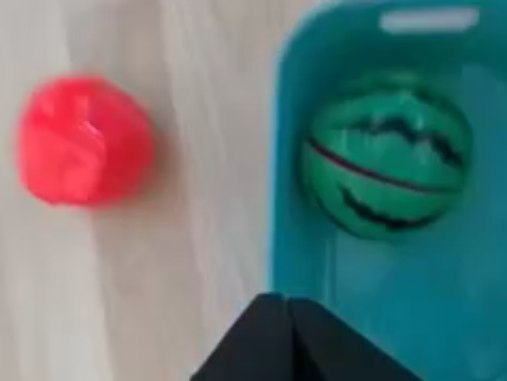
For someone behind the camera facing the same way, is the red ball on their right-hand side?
No
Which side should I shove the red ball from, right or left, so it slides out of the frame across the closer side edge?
Right
